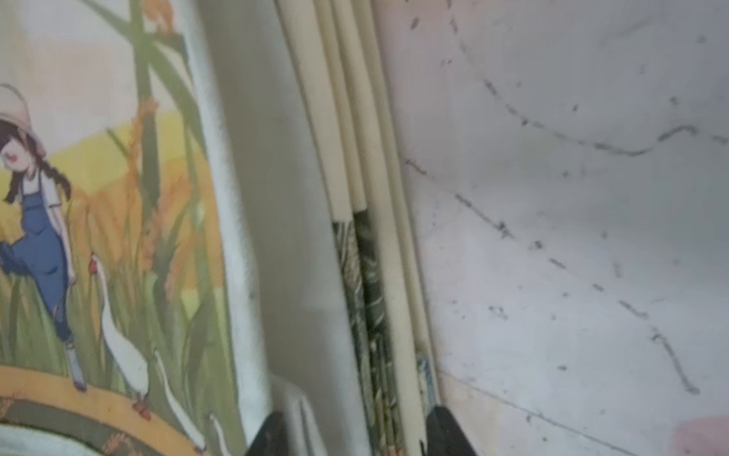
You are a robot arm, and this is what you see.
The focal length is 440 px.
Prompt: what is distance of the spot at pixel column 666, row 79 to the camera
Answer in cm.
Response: 11.1 cm

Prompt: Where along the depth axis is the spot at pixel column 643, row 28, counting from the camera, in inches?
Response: 4.3 in

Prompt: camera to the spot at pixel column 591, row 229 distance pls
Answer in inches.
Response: 5.0 in

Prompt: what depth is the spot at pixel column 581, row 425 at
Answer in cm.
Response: 14.3 cm

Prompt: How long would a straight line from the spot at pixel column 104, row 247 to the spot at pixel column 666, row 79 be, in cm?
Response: 19.8 cm

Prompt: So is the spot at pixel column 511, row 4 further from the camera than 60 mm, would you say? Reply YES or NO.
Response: YES

